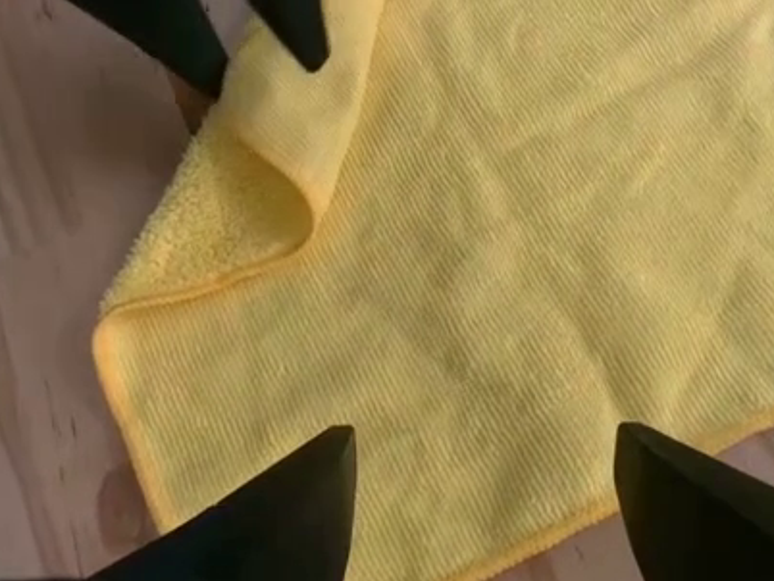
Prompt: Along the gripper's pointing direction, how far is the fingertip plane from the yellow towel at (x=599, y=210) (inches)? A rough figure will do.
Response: roughly 5 in

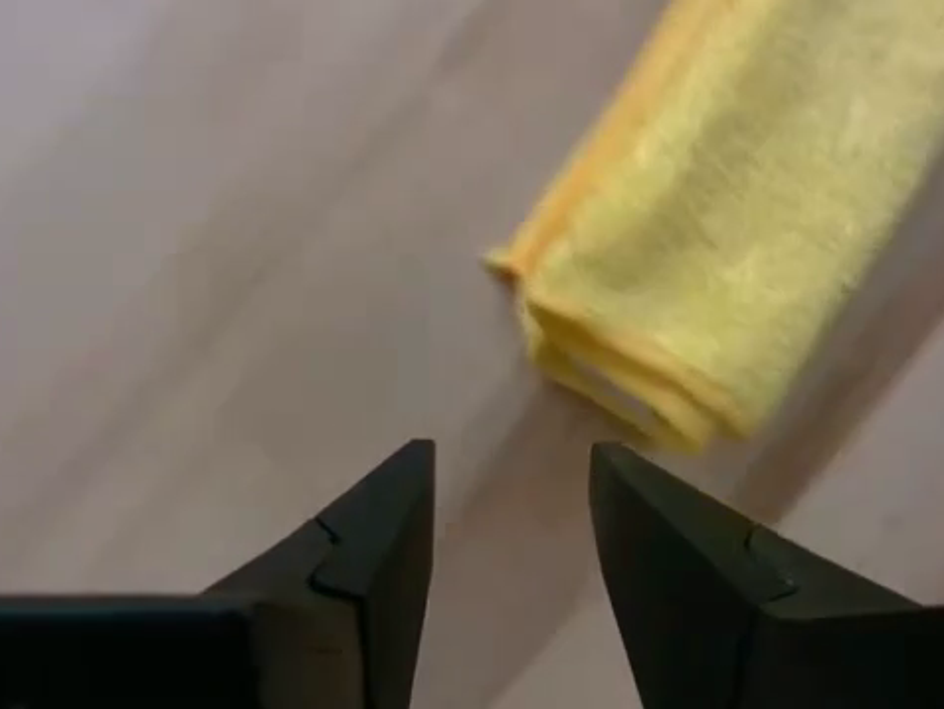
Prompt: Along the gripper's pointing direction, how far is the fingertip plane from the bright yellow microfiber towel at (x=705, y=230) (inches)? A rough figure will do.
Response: roughly 2 in

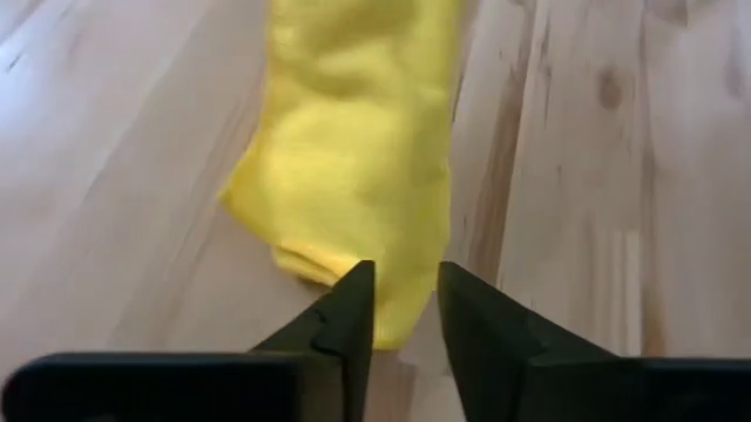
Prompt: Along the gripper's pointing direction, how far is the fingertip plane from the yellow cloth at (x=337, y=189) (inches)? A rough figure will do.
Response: roughly 2 in

